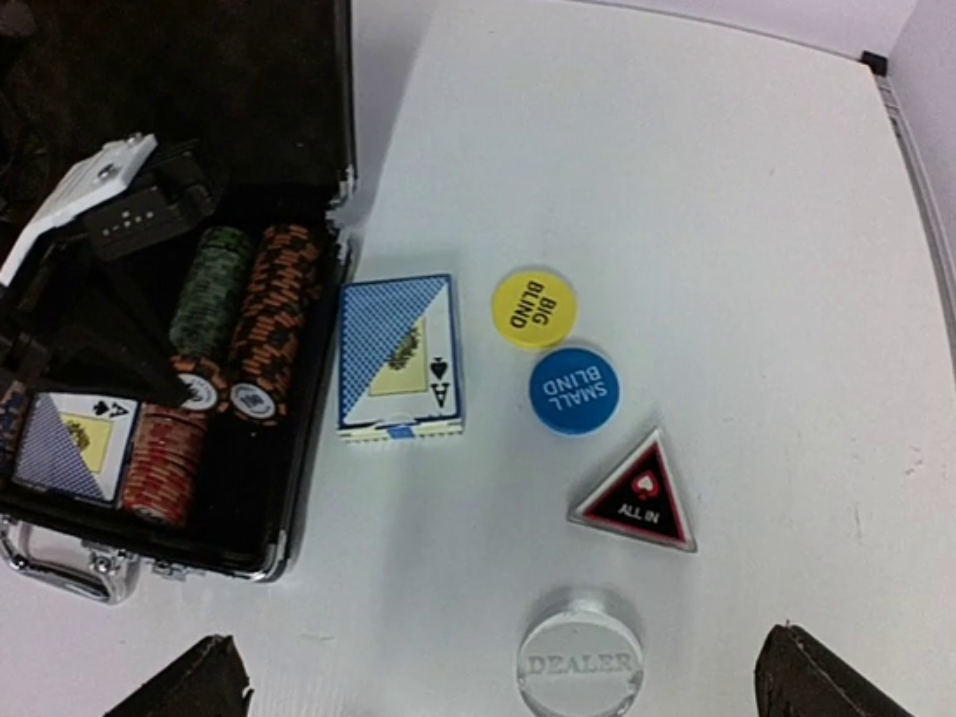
I need the approach-axis distance from the fingertips to the deck at pixel (402, 358). About 0.229 m.
Must the jaws be moved left so they line up with the deck at pixel (402, 358)? yes
